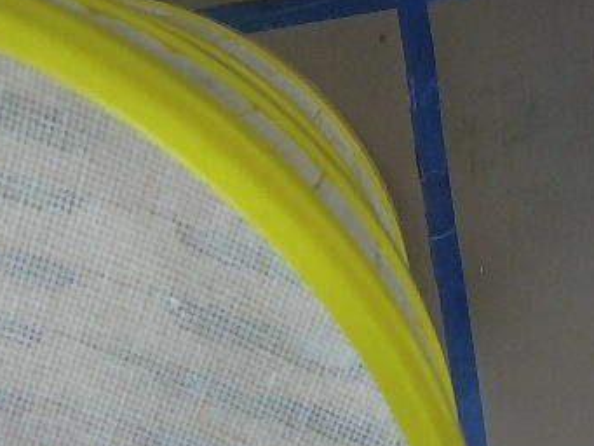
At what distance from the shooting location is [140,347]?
162 mm

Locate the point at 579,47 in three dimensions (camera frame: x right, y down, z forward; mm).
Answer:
(93, -58, 263)

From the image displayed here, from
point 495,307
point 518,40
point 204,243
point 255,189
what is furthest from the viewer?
point 495,307

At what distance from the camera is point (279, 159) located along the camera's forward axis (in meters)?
0.129

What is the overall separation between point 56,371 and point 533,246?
0.177 metres

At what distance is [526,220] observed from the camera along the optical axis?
0.279m

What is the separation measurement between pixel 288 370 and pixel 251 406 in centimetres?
1.1

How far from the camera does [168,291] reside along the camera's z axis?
0.158 meters

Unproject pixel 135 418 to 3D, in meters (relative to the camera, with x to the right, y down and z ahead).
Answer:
(-0.032, 0.039, 0.166)

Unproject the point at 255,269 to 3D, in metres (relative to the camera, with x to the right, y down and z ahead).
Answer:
(-0.008, 0.009, 0.153)

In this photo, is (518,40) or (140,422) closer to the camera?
(140,422)

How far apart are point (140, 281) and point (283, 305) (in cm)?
2.8

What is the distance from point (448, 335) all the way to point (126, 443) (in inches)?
6.13

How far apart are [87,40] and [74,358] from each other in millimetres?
69

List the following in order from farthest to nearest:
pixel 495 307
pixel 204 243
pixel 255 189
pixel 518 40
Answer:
1. pixel 495 307
2. pixel 518 40
3. pixel 204 243
4. pixel 255 189

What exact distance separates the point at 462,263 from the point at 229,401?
146 millimetres

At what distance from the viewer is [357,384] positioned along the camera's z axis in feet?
0.501

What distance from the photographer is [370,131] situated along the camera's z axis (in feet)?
0.912

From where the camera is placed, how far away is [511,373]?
29.5cm

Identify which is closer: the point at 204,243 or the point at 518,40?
the point at 204,243

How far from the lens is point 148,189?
0.498ft

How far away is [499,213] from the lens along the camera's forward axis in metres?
0.280

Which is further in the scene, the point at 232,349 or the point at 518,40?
the point at 518,40
